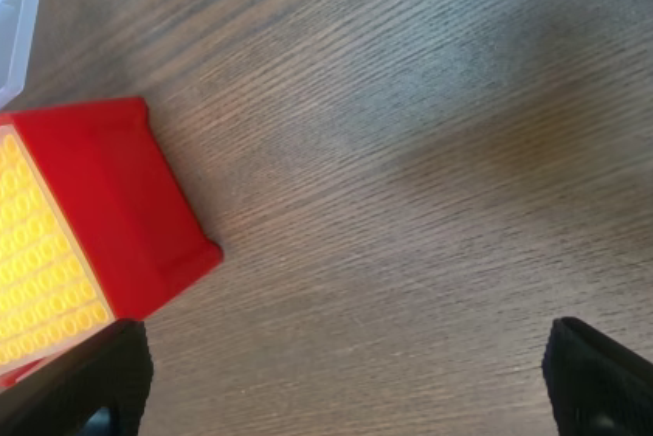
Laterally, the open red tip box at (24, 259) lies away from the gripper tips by twelve centimetres left.
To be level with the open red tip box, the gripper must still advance seven centimetres.
